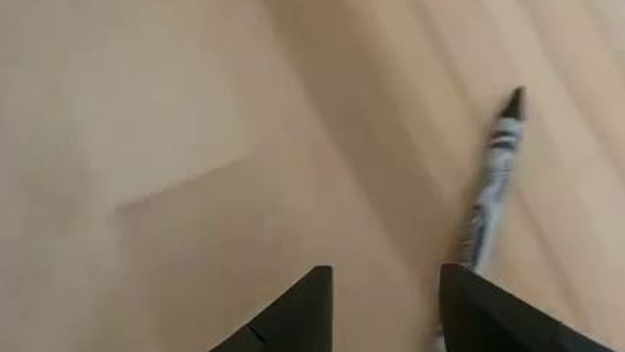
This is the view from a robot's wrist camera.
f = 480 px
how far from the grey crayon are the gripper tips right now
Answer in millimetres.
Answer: 79 mm.
